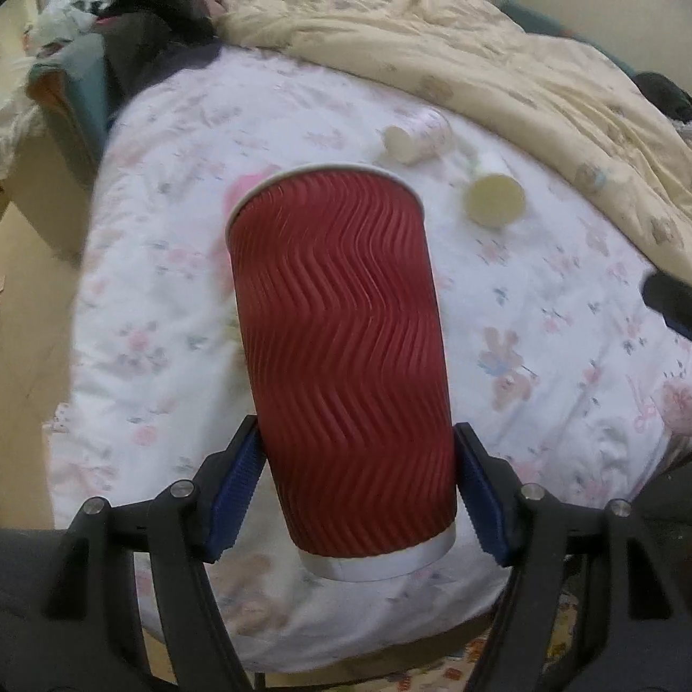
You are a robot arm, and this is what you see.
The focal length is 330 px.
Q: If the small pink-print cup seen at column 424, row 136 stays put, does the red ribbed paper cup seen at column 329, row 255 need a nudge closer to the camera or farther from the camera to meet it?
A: farther
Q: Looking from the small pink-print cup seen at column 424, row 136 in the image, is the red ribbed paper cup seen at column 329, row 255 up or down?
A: down
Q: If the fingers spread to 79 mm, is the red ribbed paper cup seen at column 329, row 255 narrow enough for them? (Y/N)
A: Y
